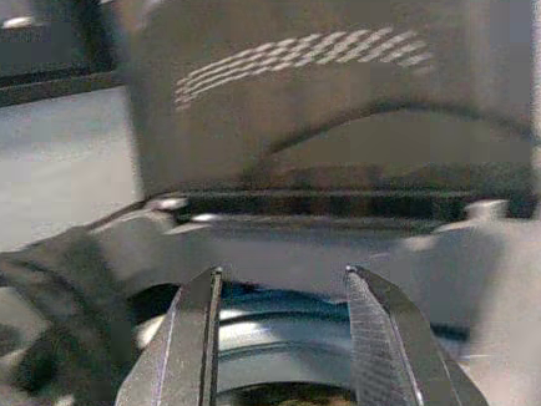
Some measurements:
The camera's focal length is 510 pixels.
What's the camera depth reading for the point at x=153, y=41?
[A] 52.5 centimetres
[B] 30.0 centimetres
A

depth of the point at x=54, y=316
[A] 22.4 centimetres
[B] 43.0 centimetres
B

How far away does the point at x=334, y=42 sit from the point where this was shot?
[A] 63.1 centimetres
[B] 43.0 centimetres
B

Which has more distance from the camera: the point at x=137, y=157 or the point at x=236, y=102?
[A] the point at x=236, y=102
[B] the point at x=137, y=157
B

